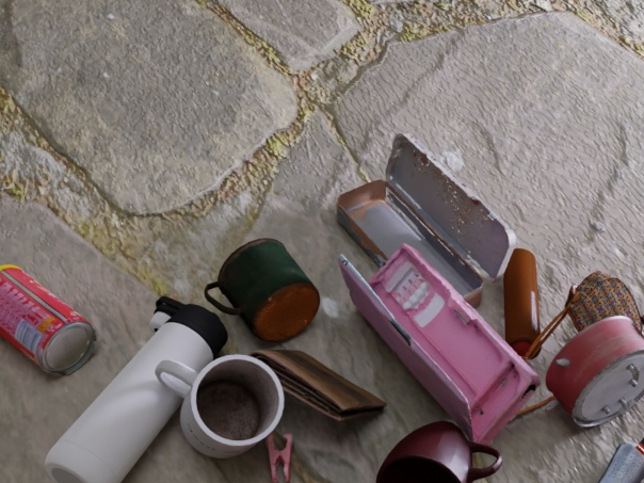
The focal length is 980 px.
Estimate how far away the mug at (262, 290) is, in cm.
103.8
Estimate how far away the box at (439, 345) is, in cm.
98.5
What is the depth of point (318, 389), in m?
0.96
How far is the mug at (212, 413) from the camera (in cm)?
91.8
